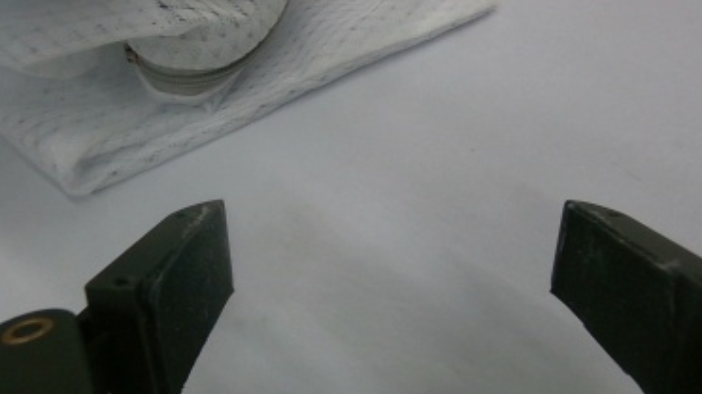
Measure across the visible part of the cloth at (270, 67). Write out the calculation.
Actual size ≈ 20.3 cm
Opposite edges: (6, 137), (490, 10)
Apparent size = √((490 − 6)² + (137 − 10)²) = 500 px
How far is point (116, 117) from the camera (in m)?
0.15
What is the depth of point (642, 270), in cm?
7.1
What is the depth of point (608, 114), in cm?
16.0
